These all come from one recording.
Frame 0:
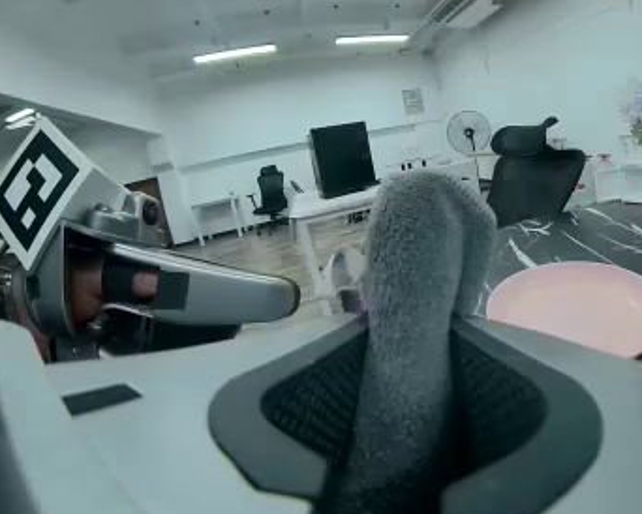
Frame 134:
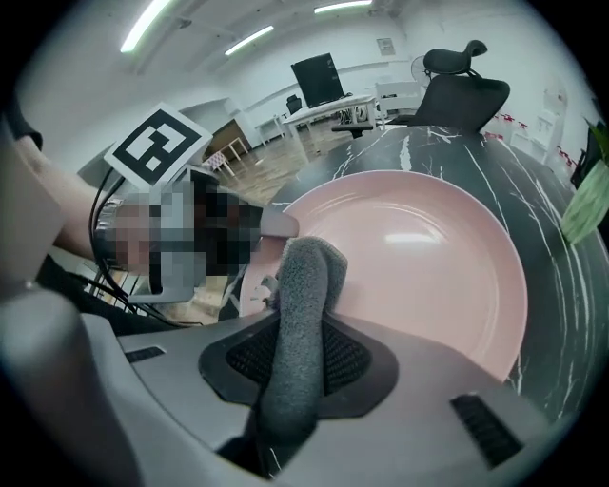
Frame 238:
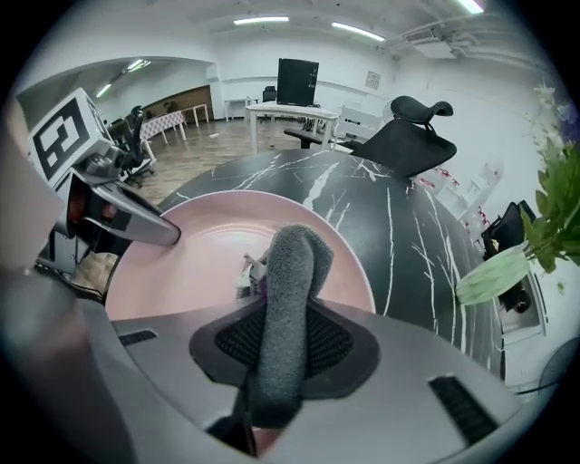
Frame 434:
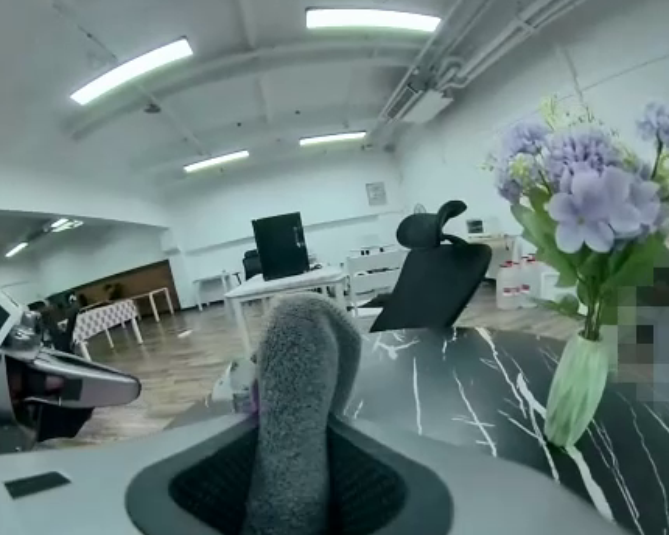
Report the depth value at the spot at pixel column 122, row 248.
14.6 feet

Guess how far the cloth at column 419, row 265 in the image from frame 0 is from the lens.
0.3 feet

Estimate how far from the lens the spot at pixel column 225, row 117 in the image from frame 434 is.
11.3 feet

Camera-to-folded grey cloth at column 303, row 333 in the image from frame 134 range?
0.3 feet

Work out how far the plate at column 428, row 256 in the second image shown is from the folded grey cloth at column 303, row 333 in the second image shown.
0.4 feet

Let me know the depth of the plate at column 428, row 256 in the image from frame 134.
0.4 feet

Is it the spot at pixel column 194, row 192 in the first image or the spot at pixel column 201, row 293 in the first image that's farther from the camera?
The spot at pixel column 194, row 192 in the first image

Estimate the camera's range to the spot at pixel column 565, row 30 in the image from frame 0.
5.6 feet

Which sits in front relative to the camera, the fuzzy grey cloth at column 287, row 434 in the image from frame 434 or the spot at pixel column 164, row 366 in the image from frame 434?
The fuzzy grey cloth at column 287, row 434 in the image from frame 434

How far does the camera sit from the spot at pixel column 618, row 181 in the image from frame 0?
5.9 feet

